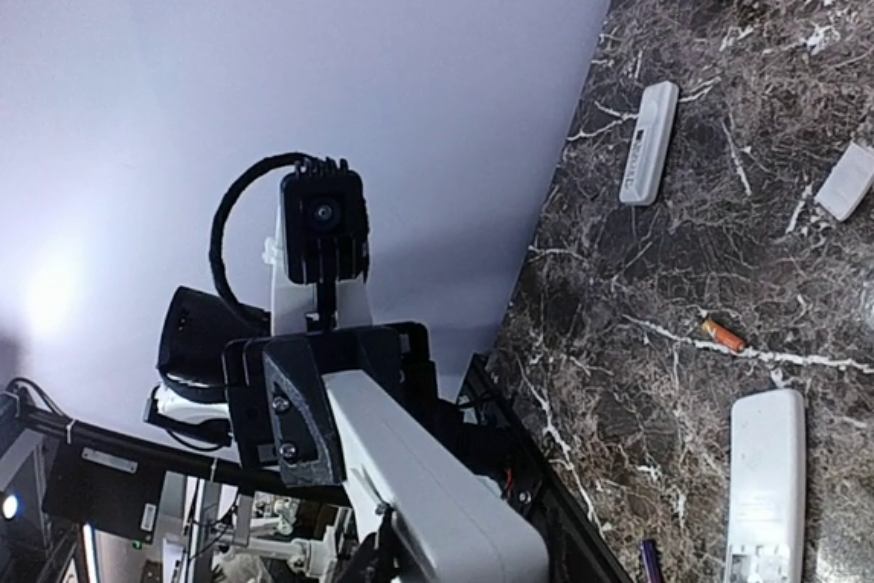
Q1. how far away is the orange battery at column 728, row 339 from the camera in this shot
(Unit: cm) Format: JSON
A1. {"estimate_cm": 34.6}

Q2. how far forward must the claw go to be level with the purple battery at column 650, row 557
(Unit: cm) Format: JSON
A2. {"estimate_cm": 16.8}

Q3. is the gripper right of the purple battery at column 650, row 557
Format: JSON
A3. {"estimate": false}

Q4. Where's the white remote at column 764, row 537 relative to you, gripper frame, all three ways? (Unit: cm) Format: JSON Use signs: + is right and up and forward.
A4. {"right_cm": 18.2, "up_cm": -16.1, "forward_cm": 10.6}

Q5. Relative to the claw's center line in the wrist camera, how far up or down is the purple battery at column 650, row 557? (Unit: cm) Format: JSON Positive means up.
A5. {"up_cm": -25.6}

